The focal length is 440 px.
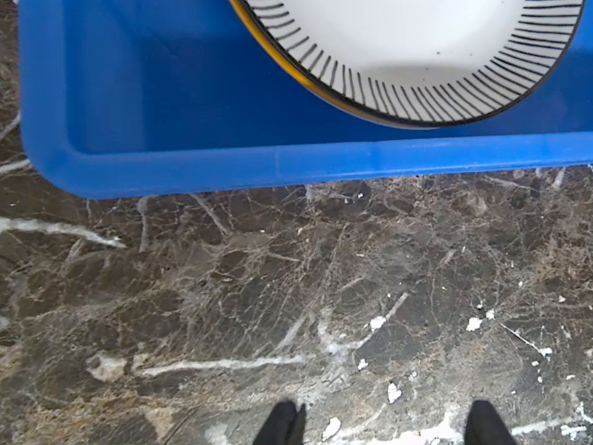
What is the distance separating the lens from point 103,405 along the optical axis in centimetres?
24.4

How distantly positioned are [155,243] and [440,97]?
0.162 m

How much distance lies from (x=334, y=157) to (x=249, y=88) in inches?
4.24

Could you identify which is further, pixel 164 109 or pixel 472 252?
pixel 472 252

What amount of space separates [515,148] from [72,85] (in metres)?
0.157

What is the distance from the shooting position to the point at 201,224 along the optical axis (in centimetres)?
24.7

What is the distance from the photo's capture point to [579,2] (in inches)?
7.92

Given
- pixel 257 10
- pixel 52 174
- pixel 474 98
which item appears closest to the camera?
pixel 52 174

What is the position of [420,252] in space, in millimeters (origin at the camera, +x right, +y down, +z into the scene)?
(77, 17, 260)

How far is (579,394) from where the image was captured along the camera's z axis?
27.3 centimetres

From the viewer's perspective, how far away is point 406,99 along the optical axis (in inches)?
8.01

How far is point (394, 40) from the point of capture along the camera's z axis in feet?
0.723

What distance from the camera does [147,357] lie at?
24.6 cm

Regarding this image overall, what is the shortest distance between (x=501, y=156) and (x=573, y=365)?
0.193 meters

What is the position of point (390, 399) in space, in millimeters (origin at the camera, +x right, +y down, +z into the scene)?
(57, 97, 260)

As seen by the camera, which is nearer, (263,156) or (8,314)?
(263,156)

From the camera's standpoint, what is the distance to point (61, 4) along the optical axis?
145 millimetres

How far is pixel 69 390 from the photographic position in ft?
0.796

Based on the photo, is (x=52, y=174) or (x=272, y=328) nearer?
(x=52, y=174)

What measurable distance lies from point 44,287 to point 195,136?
96 mm

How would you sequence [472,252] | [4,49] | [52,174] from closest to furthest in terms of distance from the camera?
[52,174], [4,49], [472,252]

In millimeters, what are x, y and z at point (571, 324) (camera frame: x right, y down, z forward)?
(187, 65, 272)

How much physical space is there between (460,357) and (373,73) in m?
0.169
